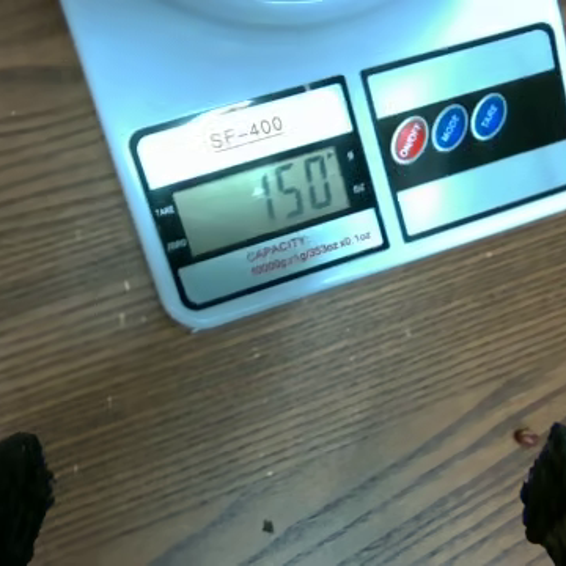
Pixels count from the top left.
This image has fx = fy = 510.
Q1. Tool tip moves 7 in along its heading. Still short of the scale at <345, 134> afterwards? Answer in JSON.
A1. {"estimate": false}

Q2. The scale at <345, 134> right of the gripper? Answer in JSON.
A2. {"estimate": true}

